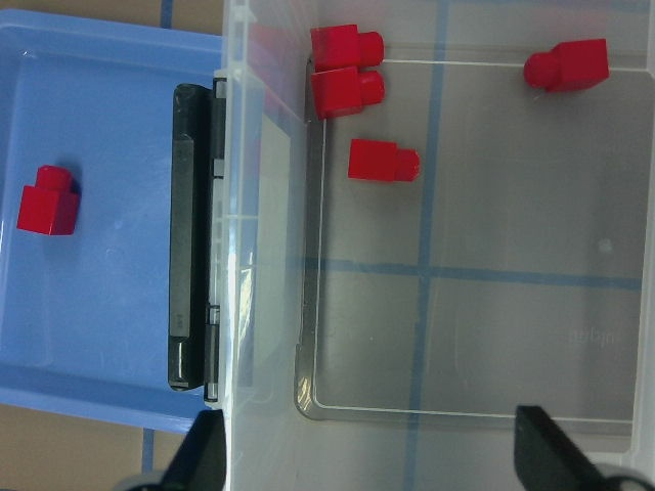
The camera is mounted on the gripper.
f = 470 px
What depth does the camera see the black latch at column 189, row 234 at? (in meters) Its depth is about 0.266 meters.
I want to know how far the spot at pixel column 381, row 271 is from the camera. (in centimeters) Close to 40.8 centimeters.
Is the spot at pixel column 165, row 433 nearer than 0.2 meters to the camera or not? nope
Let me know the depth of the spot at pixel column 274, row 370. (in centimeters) Estimated at 32.9 centimeters.
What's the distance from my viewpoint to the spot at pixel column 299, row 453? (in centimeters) Roughly 41.6 centimeters from the viewpoint.
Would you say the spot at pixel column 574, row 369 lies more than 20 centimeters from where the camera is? yep
